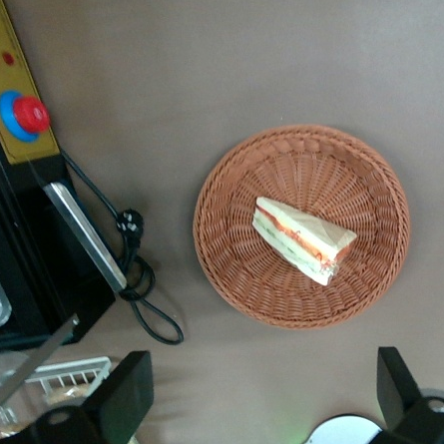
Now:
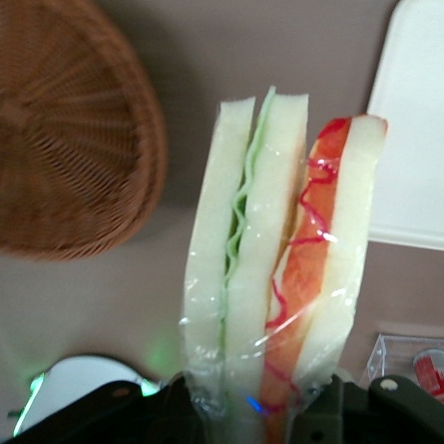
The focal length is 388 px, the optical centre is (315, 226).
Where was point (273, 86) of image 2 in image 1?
out of view
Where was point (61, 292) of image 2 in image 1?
[318, 360]
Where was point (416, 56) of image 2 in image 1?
out of view
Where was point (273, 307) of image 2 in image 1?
out of view
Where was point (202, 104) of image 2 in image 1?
[412, 185]
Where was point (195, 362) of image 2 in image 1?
moved
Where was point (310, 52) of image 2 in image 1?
out of view
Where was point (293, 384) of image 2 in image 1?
moved
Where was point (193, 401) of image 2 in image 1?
on the gripper
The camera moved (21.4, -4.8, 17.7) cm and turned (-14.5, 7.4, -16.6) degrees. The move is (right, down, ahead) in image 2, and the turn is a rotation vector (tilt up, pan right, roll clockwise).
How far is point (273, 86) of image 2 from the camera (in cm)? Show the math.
In image 1: out of view, so can't triangulate
Depth: about 37.2 cm
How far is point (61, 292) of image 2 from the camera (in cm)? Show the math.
In image 1: (318, 360)
Lens distortion: small
Corrected for the turn = (318, 360) rotated by (14.5, -7.4, 16.6) degrees = (246, 247)
Parallax in x = 246 - 61 = 185 px
Pixels from centre = 246 - 315 = -69 px
Depth = (focal length * move right - pixels from centre * move ahead) / parallax = (388 * 21.4 - (-69) * 17.7) / 185 = (8303.2 - (-1221.3)) / 185 = 9524.5 / 185 = 51.5 cm
